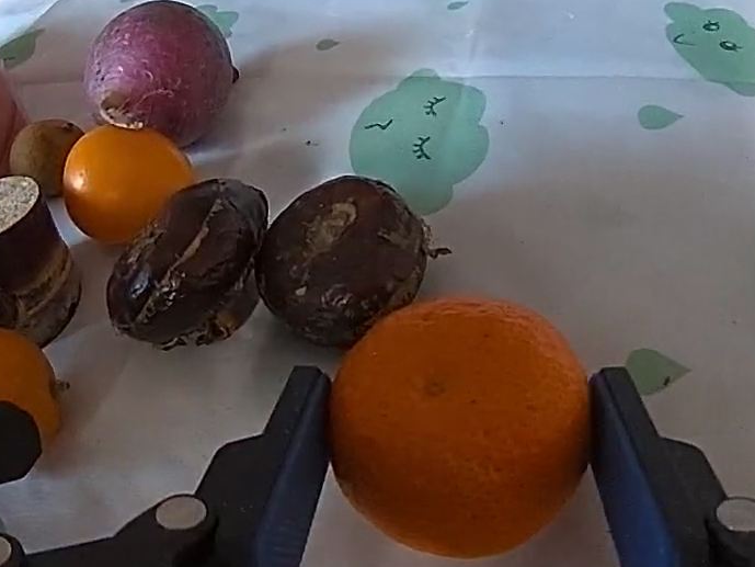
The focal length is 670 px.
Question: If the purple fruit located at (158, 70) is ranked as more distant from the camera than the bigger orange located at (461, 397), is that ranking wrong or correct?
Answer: correct

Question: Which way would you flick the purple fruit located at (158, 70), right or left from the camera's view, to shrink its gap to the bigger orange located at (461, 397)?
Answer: right

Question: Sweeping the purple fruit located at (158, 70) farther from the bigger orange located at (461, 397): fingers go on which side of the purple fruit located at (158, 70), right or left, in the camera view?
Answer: right

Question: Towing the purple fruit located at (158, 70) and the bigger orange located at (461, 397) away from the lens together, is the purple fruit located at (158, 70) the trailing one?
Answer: no

